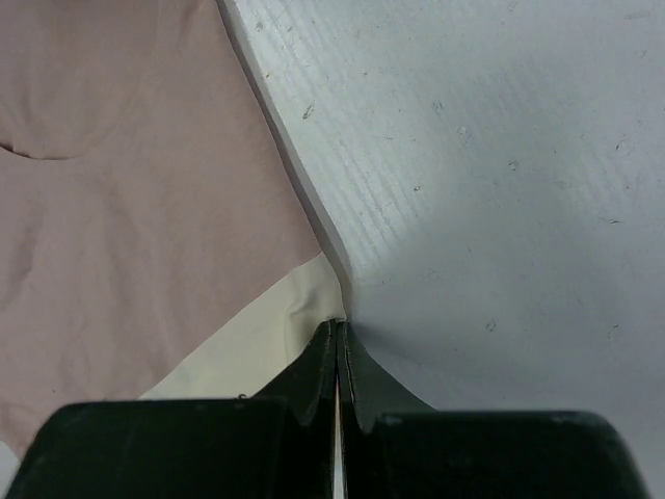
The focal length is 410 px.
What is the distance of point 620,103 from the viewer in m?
0.100

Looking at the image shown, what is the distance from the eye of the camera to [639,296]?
113 mm

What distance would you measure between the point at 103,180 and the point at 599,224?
0.606 feet

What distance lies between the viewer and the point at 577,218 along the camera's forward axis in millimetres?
112

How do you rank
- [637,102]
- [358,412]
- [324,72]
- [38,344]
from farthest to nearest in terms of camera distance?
[38,344], [324,72], [637,102], [358,412]

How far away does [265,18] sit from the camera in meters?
0.126

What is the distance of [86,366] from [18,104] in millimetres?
136

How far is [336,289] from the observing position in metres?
0.147

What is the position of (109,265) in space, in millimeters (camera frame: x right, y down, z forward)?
(-108, 4, 189)

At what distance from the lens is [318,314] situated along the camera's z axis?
153 millimetres

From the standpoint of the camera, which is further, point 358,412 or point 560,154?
point 560,154

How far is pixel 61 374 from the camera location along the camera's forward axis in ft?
0.769

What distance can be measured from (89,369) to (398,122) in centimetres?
21.3

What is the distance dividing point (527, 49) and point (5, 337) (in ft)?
0.994

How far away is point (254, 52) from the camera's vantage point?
0.430 feet

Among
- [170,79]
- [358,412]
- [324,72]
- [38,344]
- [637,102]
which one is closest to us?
[358,412]

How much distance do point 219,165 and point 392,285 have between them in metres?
0.076

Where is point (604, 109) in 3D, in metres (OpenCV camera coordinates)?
(0.067, -0.037, 0.102)

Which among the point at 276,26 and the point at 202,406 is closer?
the point at 202,406

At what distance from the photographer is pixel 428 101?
4.59 inches

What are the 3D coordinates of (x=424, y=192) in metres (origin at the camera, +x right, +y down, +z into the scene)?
(0.026, -0.019, 0.126)

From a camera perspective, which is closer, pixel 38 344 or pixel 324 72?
pixel 324 72

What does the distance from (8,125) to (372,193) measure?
0.174m
